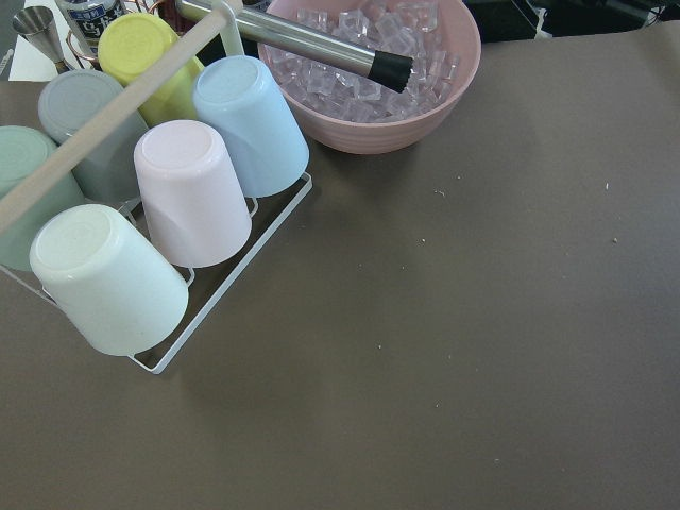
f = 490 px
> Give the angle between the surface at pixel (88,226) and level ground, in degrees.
about 6 deg
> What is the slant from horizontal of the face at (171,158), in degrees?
about 7 deg
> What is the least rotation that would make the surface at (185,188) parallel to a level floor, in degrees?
about 65 deg
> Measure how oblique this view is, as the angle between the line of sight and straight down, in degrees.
about 24 deg
